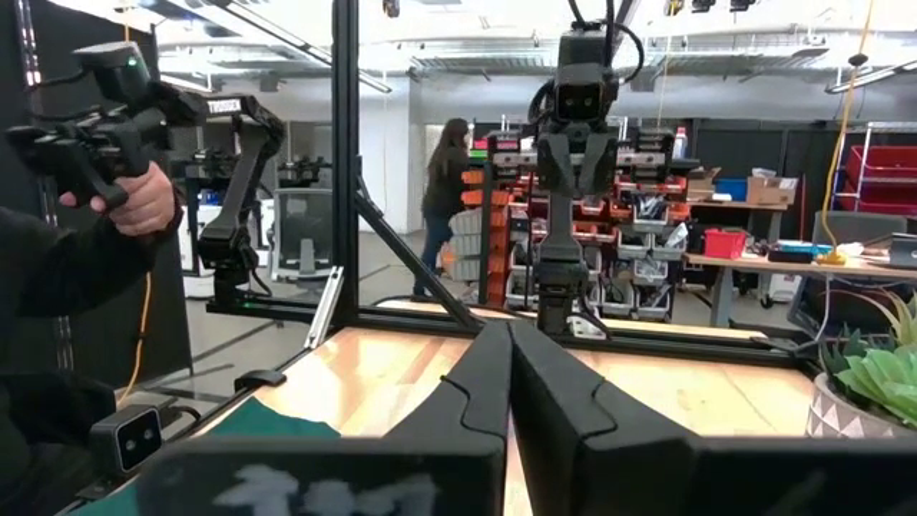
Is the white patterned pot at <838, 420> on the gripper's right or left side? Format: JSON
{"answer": "right"}

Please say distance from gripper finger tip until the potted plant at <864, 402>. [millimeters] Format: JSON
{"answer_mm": 334}

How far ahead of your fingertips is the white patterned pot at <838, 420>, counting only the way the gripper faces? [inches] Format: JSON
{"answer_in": 6.2}

